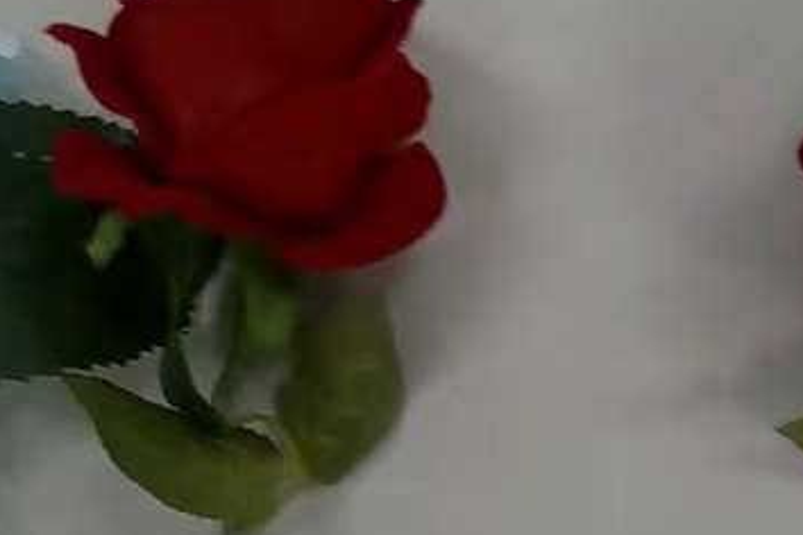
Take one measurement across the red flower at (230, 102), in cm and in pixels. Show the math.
Real size: about 7.5 cm
Endpoints: (100, 102), (429, 102)
Size in the image = 429 - 100 = 329 px
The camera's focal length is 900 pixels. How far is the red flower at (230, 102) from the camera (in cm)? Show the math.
Depth = focal length * real size / size in the image = 900 * 7.5 / 329 = 20.5 cm
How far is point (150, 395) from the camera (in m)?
0.251
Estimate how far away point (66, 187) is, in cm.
18.5
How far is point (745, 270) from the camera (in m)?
0.212
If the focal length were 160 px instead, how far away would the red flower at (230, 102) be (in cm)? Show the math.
Depth = focal length * real size / size in the image = 160 * 7.5 / 329 = 3.6 cm
